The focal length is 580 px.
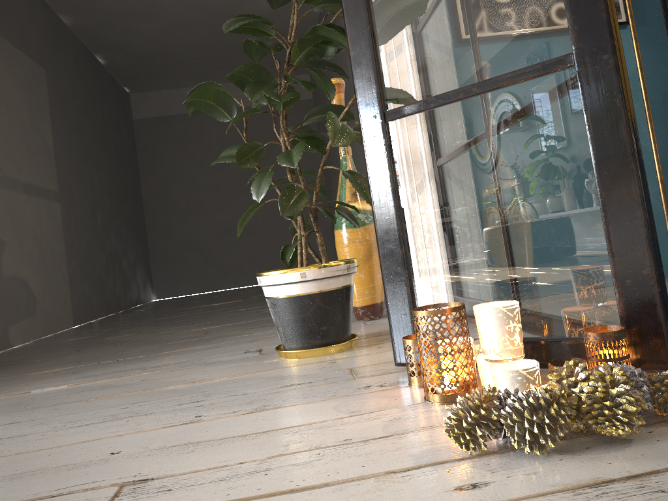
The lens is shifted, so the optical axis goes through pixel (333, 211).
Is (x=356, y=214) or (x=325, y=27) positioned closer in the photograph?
(x=325, y=27)

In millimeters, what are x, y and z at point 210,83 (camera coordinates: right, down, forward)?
(-481, -495, 2244)

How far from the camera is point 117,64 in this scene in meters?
7.16

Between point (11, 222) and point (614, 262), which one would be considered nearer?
point (614, 262)

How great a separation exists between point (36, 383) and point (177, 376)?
2.22 feet

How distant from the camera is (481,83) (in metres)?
1.34

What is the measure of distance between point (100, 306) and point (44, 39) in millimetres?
2558

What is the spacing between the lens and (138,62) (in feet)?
23.7

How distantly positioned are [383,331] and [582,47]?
4.37 ft

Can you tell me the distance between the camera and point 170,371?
2000 millimetres

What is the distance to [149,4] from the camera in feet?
18.7

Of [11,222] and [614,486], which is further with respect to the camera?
[11,222]

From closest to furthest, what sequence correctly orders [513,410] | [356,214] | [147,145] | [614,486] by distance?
[614,486] → [513,410] → [356,214] → [147,145]

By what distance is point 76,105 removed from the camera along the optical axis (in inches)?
230

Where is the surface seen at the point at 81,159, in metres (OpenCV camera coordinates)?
(-2.52, -0.51, 5.76)

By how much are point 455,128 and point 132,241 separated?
6.63 meters

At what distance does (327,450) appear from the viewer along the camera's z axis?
0.98 metres

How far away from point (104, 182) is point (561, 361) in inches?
244

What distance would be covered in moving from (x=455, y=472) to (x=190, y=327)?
9.34ft

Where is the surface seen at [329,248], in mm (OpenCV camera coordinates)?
(-62, 555, 8474)

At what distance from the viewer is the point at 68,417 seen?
59.9 inches

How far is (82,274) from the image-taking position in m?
5.34

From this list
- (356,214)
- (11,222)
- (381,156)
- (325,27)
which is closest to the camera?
(381,156)
